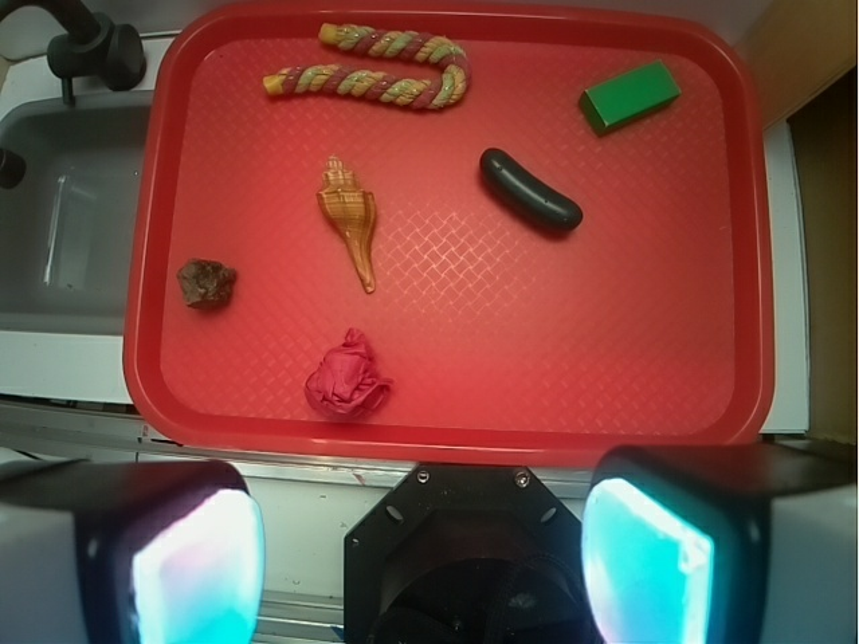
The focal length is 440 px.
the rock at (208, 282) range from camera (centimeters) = 27.2
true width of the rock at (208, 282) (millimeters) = 35
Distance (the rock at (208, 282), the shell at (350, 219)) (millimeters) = 97
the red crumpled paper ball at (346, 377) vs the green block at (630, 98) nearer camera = red crumpled paper ball
